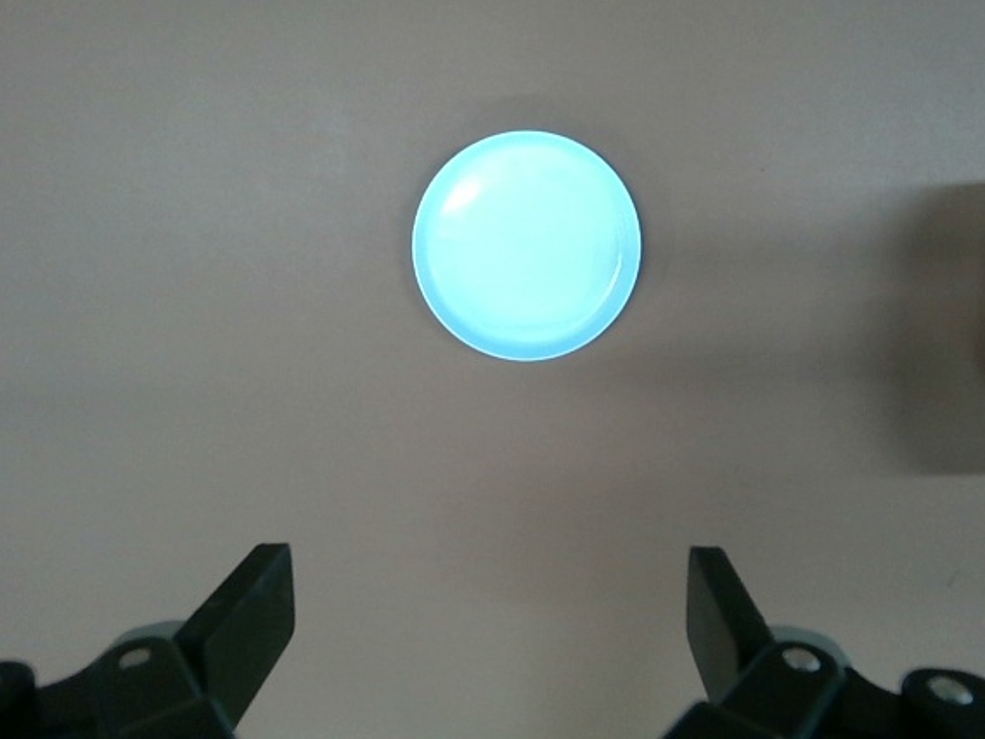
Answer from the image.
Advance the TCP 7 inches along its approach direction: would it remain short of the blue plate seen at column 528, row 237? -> Yes
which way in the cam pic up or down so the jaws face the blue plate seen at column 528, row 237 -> Up
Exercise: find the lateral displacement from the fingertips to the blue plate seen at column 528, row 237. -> 0.3 inches to the right
